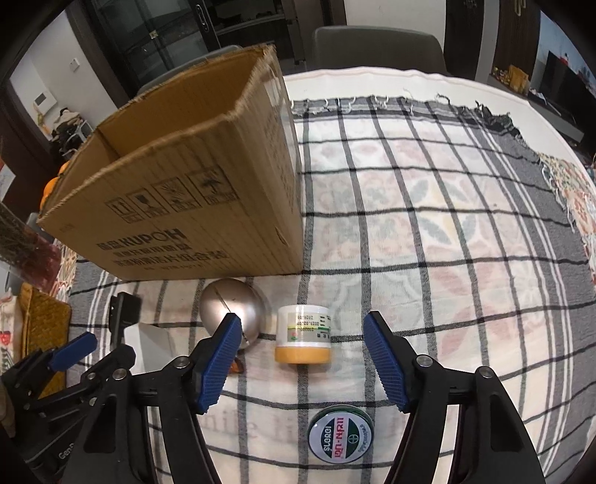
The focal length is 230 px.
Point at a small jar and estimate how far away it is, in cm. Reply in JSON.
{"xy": [303, 341], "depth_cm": 13.8}
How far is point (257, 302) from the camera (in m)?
0.176
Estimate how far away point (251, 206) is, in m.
0.107
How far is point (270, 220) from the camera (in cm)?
11.9
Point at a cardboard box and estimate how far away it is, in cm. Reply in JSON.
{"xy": [183, 185], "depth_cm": 8.9}
